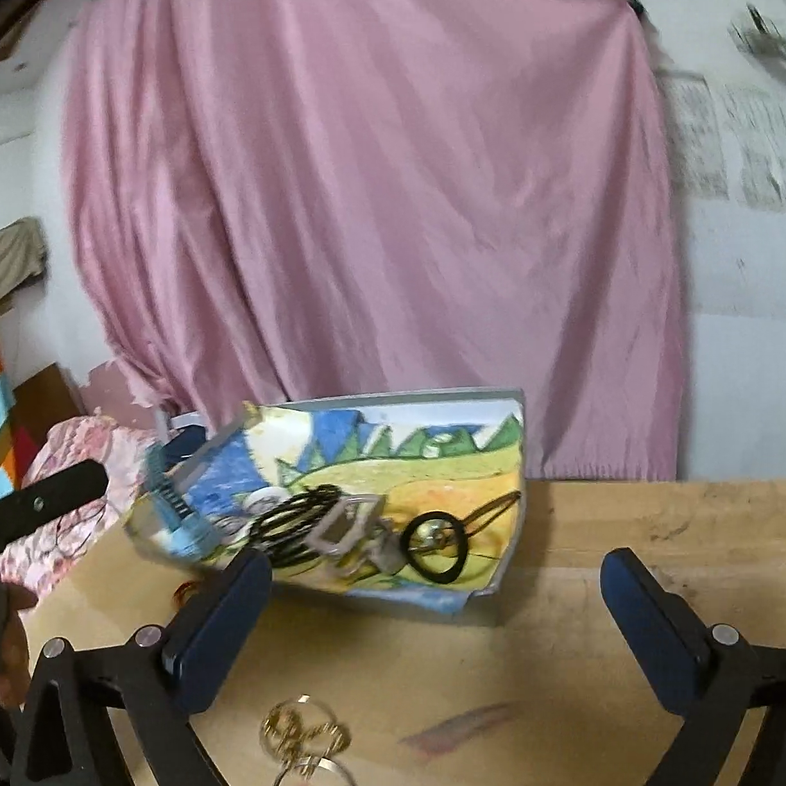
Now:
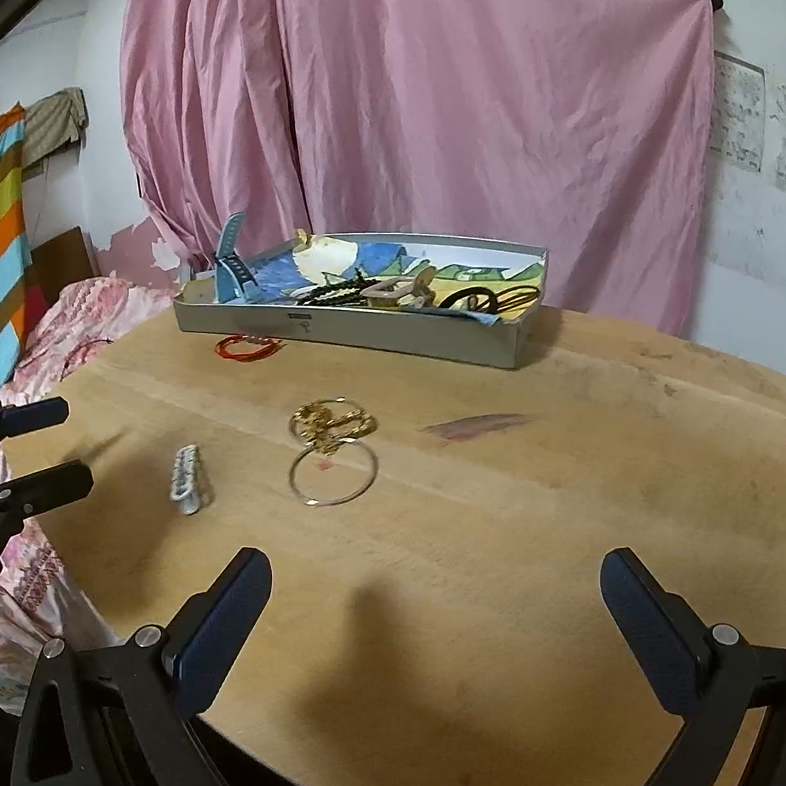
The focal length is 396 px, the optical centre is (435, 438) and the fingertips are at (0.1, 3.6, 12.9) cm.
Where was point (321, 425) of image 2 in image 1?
[293, 738]
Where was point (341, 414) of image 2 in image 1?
[311, 722]
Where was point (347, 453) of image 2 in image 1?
[325, 776]
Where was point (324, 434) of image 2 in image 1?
[297, 750]
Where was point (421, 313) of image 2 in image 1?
[378, 598]
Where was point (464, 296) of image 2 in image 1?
[427, 520]
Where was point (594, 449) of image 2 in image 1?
[594, 735]
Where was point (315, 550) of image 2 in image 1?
out of view
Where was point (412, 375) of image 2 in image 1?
[384, 649]
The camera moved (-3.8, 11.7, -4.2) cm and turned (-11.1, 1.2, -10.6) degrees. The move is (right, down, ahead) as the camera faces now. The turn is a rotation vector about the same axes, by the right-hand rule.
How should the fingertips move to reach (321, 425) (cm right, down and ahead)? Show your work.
Same point in image 1: (293, 738)
Lens distortion: too large to triangulate
Estimated depth ≈ 22.2 cm
Right of the camera ≈ -6.6 cm
Down from the camera ≈ -0.8 cm
From the fingertips = (right, down, depth) - fingertips = (-6.6, -0.8, 22.2) - (0.1, 3.6, 12.9) = (-6.7, -4.4, 9.3) cm
Between the fingers? no
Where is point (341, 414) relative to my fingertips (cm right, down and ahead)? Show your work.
Same point in image 1: (311, 722)
Lens distortion: too large to triangulate
Estimated depth ≈ 22.9 cm
Right of the camera ≈ -5.6 cm
Down from the camera ≈ -1.5 cm
From the fingertips = (right, down, depth) - fingertips = (-5.6, -1.5, 22.9) - (0.1, 3.6, 12.9) = (-5.7, -5.1, 10.0) cm
Between the fingers? no
